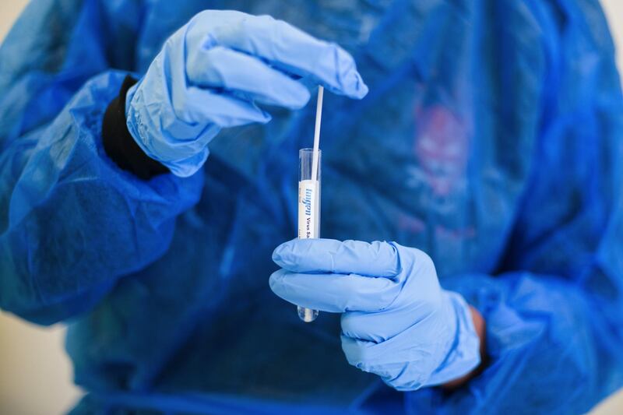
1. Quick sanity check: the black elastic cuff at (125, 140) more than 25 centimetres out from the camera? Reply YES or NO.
YES
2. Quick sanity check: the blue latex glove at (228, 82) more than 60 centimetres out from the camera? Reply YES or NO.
NO
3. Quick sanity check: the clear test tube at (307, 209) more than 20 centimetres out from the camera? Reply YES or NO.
YES
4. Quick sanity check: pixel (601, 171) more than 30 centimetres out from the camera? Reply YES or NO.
YES
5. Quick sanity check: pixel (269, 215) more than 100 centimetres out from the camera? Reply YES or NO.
NO
